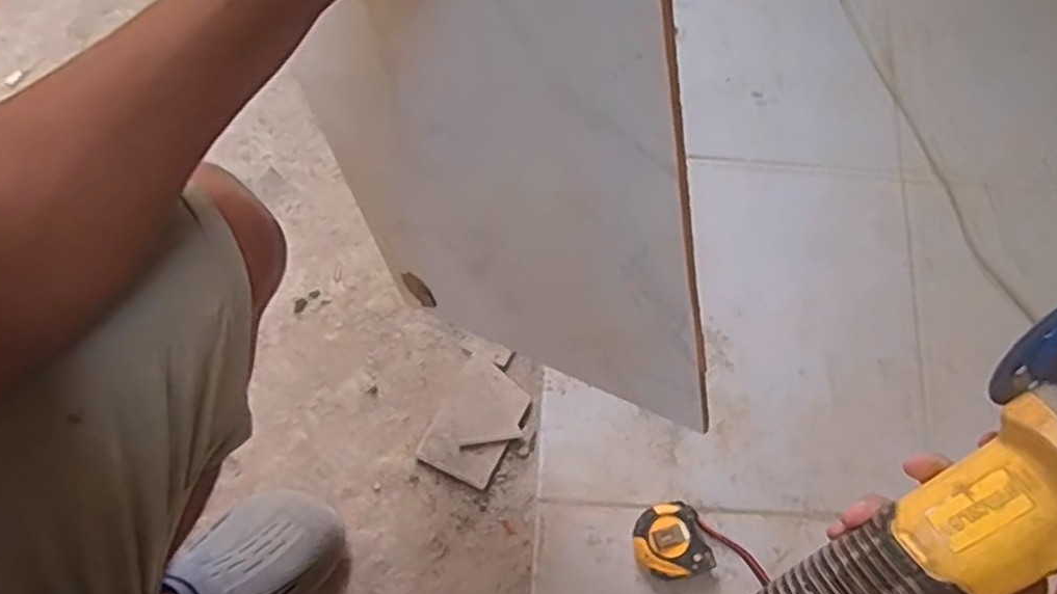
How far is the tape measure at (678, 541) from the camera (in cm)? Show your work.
Edges: (633, 552), (713, 552)
Physical size ≈ 7.6 cm
Size in the image = 713 - 633 = 80 px
Focal length ≈ 730 px
Distance = focal length * physical size / size in the image = 730 * 7.6 / 80 = 69.3 cm
